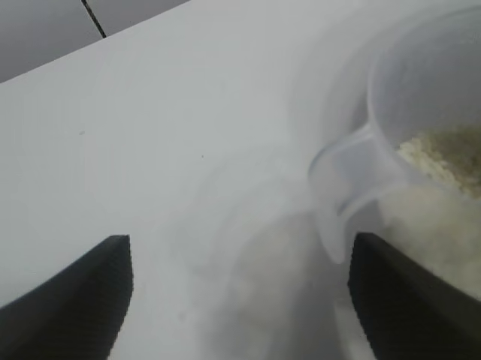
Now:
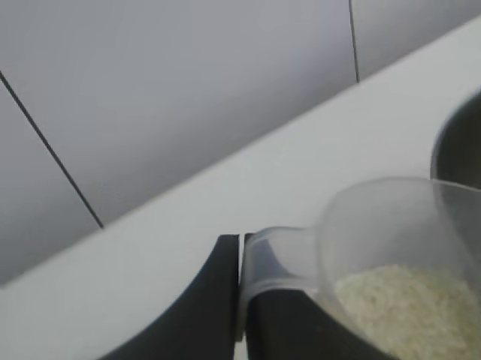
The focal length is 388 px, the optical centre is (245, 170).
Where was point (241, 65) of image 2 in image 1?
out of view
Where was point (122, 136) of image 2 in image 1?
out of view
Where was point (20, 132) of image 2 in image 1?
out of view
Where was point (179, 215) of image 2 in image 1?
[179, 13]
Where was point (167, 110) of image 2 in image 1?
out of view
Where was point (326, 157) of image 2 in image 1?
out of view
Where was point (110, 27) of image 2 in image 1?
out of view
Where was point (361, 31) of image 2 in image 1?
out of view
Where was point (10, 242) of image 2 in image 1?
out of view
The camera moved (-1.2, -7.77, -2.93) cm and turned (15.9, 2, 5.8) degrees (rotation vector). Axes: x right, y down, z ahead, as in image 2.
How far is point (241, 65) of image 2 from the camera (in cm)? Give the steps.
In image 1: out of view, so can't triangulate
Depth by eye ≈ 45.3 cm
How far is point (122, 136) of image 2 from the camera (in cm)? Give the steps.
In image 1: out of view, so can't triangulate
Depth by eye ≈ 42.1 cm
